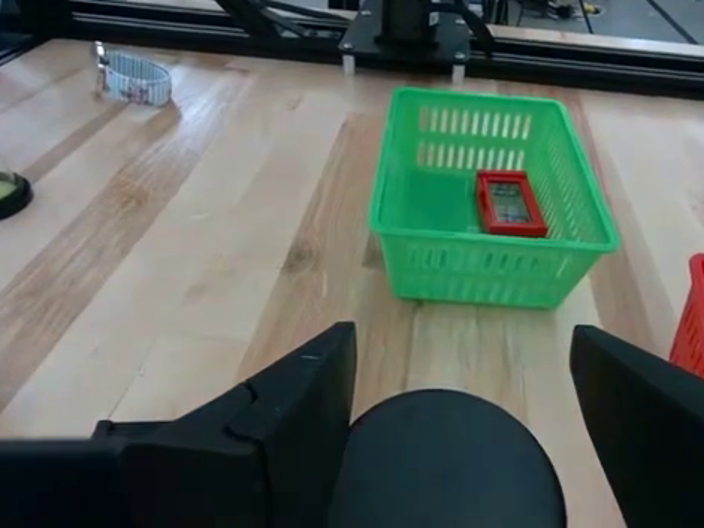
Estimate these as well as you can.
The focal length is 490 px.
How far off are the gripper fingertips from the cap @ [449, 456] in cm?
approx 2.5 centimeters
